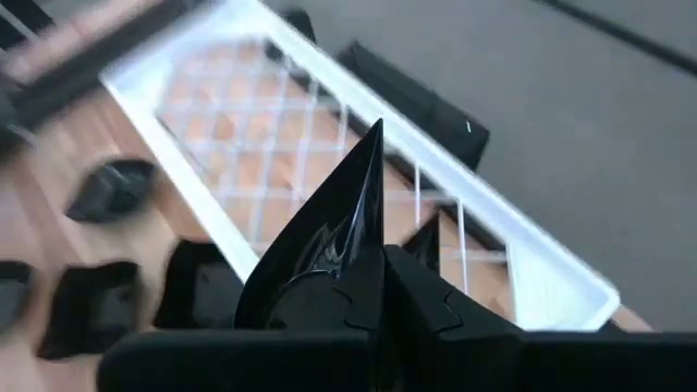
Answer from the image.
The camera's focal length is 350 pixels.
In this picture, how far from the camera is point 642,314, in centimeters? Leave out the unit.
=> 101.3
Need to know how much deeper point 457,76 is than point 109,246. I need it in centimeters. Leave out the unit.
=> 99.7
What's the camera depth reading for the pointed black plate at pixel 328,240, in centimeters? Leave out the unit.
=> 12.3
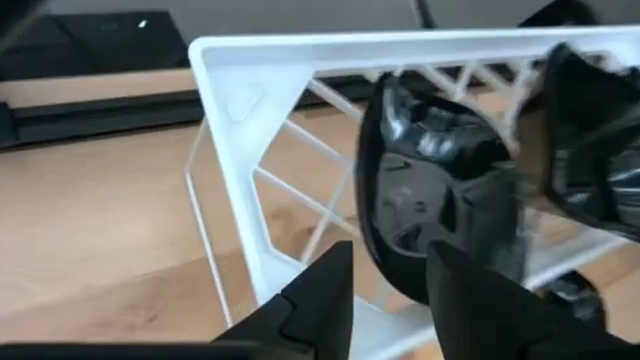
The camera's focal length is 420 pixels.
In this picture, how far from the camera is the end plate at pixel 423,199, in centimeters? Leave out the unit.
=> 17.2
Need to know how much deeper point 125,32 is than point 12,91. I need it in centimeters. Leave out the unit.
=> 41.8
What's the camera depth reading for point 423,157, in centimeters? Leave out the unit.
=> 17.6
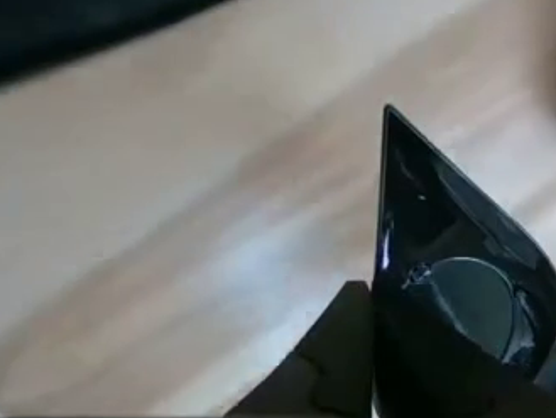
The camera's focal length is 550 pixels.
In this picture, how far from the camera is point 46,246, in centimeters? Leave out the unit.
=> 13.9
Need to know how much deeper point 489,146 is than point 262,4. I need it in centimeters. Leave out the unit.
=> 5.9
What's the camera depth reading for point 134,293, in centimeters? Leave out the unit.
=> 15.8
